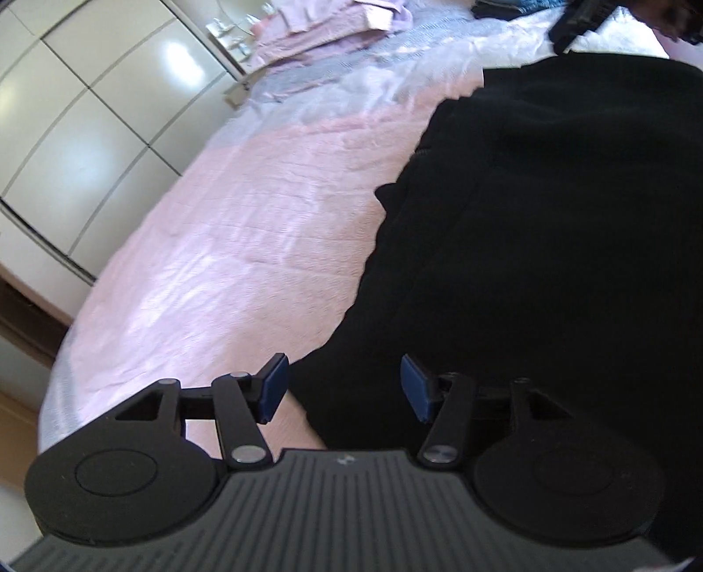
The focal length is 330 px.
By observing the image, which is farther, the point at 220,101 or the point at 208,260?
the point at 220,101

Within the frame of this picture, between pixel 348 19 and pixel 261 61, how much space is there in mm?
512

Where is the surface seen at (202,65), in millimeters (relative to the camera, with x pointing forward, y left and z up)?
(1740, 975, 1453)

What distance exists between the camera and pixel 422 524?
0.04 meters

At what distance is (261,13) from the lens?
1.37 metres

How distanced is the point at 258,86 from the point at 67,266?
4.902 ft

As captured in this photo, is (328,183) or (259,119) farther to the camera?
(259,119)

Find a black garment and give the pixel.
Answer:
(548,263)

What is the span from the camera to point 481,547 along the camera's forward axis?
1.41 inches

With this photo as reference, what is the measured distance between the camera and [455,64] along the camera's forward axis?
0.45 metres

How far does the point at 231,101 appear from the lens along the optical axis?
1.89m

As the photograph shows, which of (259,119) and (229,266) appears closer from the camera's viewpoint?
(229,266)

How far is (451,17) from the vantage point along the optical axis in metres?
0.63

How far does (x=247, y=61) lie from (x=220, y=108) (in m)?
0.39

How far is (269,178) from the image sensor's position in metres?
0.59

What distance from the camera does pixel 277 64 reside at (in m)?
1.10

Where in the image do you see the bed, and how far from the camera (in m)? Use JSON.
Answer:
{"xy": [229, 246], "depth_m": 0.528}

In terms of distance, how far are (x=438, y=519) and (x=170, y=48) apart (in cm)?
246.6

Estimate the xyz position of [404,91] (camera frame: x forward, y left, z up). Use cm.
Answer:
(52.4, -10.7, 34.1)
